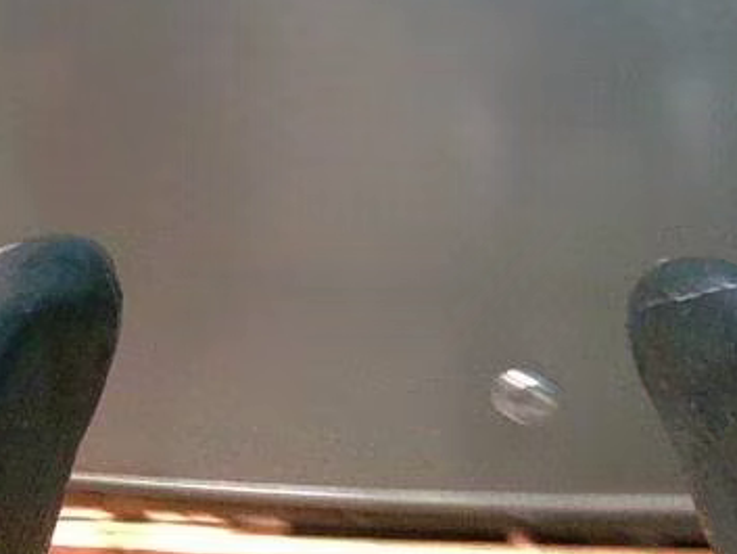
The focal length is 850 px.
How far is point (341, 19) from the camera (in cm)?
24.5
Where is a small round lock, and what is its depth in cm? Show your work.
Position in the image: (525, 398)
Edges: (491, 387), (557, 409)
Size in the image = sqrt((557 - 491)^2 + (409 - 387)^2) = 70 px
Physical size ≈ 2.6 cm
Depth = focal length * physical size / size in the image = 850 * 2.6 / 70 = 31.6 cm
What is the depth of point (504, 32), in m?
0.243
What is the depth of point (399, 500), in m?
0.340
